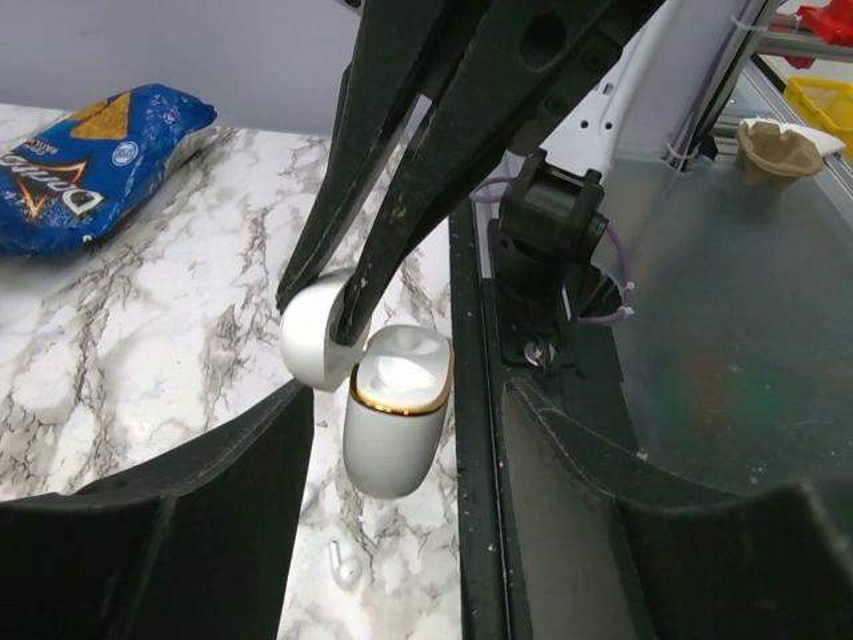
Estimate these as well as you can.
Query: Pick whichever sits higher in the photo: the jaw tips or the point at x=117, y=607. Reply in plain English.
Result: In the photo, the jaw tips appear higher than the point at x=117, y=607.
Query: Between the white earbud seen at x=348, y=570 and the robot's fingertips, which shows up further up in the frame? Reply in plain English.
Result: The robot's fingertips are further up in the frame.
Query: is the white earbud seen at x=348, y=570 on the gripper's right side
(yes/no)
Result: no
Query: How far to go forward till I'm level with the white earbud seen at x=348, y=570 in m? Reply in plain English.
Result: That'd be 0.019m.
